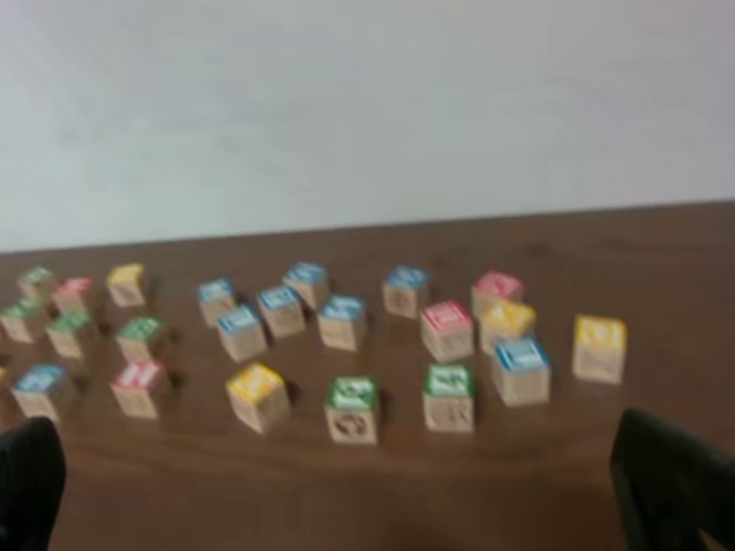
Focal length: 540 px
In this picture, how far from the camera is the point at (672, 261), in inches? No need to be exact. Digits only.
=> 20
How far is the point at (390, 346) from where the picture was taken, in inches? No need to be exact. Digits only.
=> 18
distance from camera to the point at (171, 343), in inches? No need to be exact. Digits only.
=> 19
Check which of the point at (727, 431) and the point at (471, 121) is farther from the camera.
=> point at (471, 121)
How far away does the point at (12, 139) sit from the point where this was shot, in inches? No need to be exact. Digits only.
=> 24
